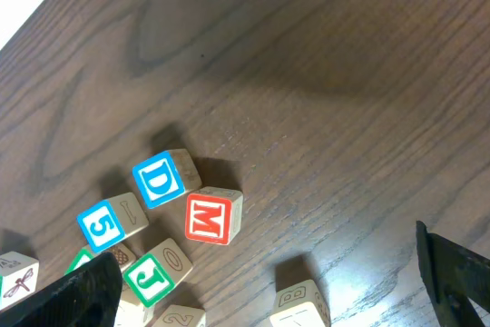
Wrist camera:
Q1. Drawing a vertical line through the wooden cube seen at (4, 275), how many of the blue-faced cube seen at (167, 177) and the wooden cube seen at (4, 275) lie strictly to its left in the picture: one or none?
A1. none

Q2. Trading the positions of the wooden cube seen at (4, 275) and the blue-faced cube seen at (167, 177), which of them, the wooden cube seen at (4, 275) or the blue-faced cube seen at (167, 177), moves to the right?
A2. the wooden cube

